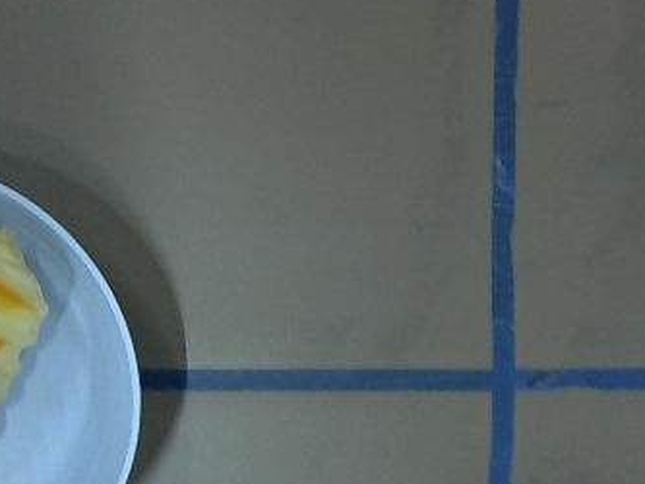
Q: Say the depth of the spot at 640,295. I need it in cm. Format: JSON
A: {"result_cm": 42.3}
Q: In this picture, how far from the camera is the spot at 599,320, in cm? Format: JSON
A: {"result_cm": 42.5}
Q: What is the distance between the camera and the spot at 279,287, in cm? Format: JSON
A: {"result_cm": 43.2}
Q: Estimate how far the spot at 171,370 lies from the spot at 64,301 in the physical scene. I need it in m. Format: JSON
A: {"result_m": 0.062}
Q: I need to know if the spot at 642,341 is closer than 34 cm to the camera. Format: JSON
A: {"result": false}
